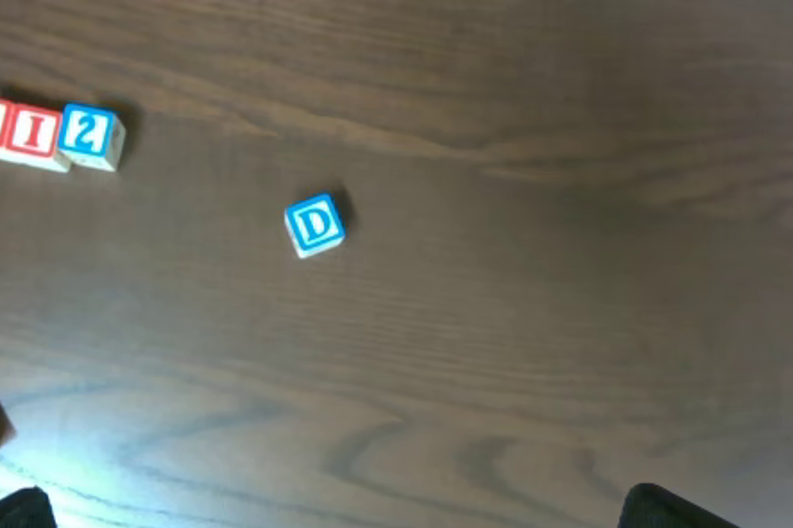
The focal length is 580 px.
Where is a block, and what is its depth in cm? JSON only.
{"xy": [93, 133], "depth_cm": 35.3}
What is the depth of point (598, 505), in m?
0.403
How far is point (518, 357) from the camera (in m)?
0.402
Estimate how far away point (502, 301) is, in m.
0.403
